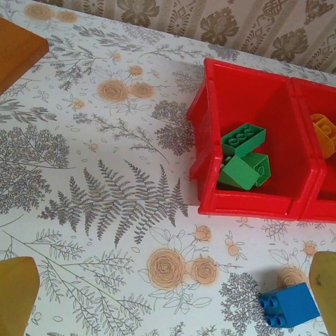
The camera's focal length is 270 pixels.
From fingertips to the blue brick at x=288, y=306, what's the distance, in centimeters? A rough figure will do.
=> 22 cm.
